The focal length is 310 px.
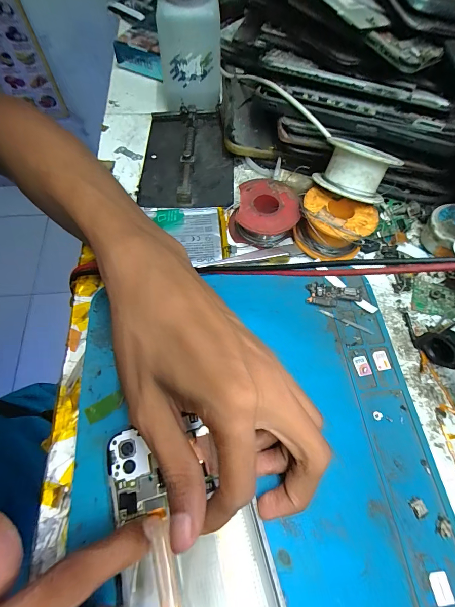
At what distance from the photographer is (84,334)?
0.663ft

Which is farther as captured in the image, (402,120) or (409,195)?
(409,195)

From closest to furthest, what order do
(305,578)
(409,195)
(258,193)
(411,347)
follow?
(305,578) → (411,347) → (258,193) → (409,195)

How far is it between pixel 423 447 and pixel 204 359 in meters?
0.148

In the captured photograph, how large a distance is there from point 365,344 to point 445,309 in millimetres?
69

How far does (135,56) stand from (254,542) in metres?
0.442

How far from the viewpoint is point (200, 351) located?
5.09 inches

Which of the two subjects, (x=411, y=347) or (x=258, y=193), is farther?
(x=258, y=193)

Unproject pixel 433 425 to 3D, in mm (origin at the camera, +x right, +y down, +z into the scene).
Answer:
(124, 73, 187)

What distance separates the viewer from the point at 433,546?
6.25 inches

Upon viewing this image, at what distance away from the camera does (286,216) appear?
220 mm

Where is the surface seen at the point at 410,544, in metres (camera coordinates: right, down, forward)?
(0.093, 0.123, 0.159)

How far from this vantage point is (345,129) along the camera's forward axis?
9.44 inches

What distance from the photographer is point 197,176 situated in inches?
10.75

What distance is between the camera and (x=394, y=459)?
17.7cm

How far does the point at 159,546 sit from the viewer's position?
13.9 centimetres

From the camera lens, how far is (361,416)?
0.608 ft

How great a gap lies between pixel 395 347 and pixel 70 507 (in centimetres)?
21.4

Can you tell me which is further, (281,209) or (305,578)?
(281,209)

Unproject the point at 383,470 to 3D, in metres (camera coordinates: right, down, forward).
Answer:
(0.087, 0.093, 0.174)

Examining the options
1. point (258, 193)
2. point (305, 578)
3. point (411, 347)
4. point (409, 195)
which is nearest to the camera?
point (305, 578)

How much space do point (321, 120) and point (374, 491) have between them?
0.837ft

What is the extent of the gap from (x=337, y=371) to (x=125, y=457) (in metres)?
0.133
